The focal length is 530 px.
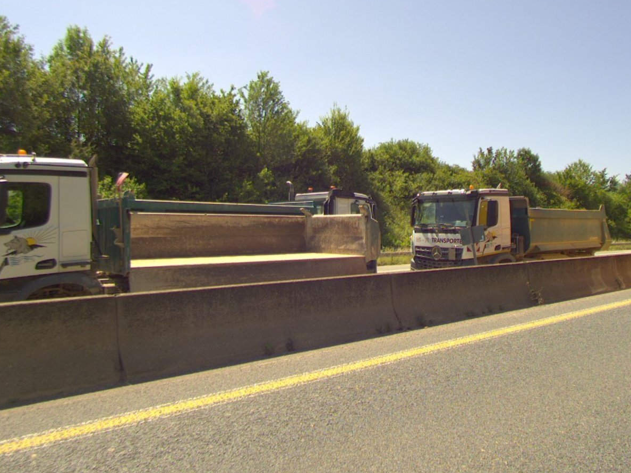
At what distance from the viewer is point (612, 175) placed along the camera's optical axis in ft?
252

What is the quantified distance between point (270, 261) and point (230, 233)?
8.31 feet

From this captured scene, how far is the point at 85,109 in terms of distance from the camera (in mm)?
32028

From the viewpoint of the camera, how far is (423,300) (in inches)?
326

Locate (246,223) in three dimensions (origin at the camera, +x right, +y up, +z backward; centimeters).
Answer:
(-177, 34, -1369)

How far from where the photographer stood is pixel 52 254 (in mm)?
8723

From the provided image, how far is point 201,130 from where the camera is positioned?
34042 millimetres

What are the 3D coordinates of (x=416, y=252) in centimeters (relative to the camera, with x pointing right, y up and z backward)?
(293, -44, -1520)

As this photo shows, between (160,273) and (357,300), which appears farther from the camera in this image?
(160,273)

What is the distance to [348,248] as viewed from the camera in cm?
1361

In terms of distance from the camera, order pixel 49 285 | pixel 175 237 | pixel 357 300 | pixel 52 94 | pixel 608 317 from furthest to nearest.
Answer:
1. pixel 52 94
2. pixel 175 237
3. pixel 49 285
4. pixel 608 317
5. pixel 357 300

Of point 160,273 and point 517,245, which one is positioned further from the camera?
point 517,245

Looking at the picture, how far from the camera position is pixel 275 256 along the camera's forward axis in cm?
1246

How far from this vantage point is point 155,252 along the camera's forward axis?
12199 mm

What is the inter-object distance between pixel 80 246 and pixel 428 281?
579cm

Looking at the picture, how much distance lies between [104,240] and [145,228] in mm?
1820

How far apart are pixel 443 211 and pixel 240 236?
6475 mm

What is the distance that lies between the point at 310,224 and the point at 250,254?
2.17 meters

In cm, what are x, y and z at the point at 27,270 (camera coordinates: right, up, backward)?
(-454, -51, -853)

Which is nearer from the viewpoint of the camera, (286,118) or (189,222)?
(189,222)

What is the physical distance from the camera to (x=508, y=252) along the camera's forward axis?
14.6 meters

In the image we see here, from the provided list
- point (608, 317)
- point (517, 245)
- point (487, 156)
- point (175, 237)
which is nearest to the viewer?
point (608, 317)

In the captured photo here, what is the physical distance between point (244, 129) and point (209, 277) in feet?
89.0
